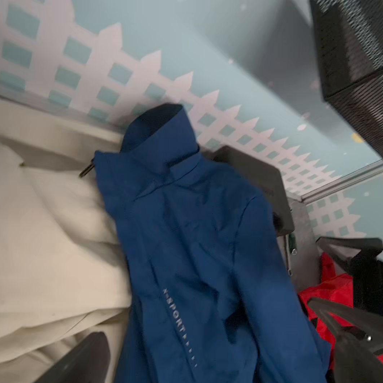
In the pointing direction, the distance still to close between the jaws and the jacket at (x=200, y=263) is 0.22 m.
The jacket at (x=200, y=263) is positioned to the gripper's left.
